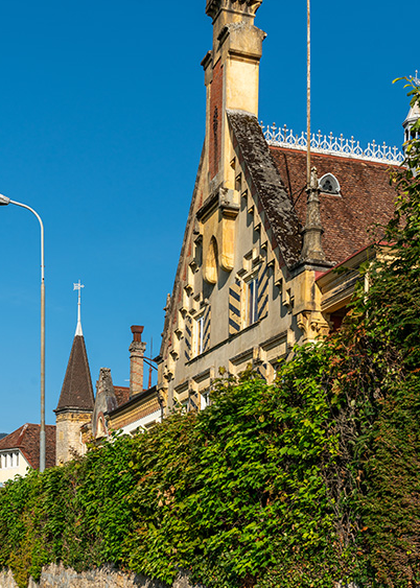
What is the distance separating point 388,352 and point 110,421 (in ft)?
107

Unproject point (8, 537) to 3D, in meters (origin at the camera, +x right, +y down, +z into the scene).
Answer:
(-5.82, 7.05, 25.62)

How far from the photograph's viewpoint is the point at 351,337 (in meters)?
10.6

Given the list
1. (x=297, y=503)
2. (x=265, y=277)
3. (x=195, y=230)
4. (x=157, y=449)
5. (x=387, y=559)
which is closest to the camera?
(x=387, y=559)

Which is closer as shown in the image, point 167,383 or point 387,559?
point 387,559

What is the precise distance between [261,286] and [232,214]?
3.01 metres

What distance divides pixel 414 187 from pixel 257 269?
41.3 feet

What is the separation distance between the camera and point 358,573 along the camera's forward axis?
31.4 ft

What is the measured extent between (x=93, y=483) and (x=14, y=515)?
296 inches

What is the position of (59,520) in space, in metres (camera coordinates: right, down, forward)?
(-3.59, 5.39, 21.06)

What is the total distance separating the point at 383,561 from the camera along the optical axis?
898 centimetres

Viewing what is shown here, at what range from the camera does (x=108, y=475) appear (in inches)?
695

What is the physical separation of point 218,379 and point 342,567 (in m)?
4.89

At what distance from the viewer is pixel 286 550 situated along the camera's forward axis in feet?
36.6

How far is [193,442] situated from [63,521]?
323 inches

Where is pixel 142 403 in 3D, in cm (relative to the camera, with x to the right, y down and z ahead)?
(-270, 440, 3543)

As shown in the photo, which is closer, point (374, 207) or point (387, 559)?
point (387, 559)

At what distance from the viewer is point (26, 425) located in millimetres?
74861

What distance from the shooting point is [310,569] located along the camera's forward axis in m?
10.5

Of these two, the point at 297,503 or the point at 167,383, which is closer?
the point at 297,503

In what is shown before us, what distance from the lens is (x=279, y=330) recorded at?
808 inches

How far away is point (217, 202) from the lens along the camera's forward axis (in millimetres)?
24493

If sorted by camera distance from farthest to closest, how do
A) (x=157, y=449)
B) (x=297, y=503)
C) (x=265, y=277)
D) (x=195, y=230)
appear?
(x=195, y=230)
(x=265, y=277)
(x=157, y=449)
(x=297, y=503)
